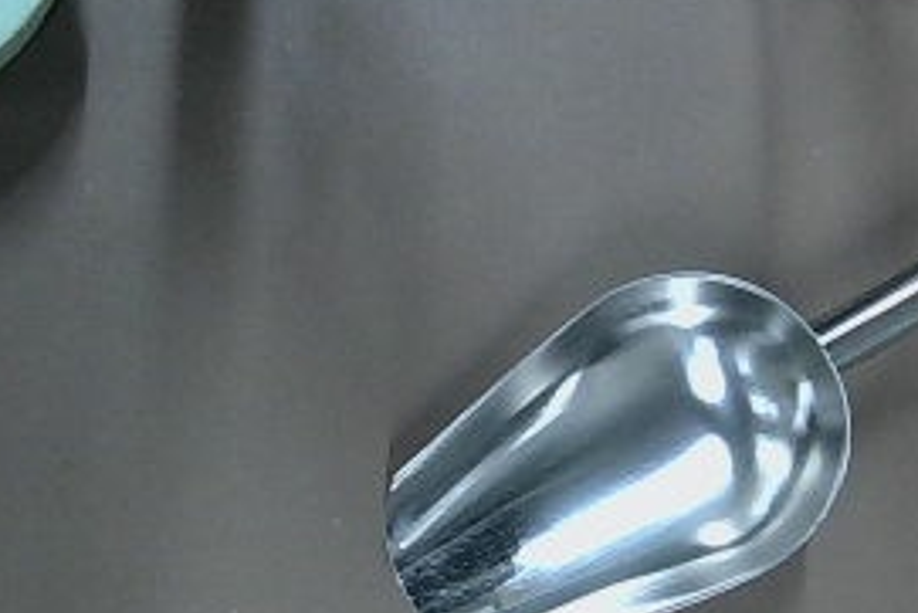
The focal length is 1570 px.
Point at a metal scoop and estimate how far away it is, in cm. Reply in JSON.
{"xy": [658, 452], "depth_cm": 48.7}
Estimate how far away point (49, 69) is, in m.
0.512
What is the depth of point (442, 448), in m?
0.489
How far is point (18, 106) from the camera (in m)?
0.511
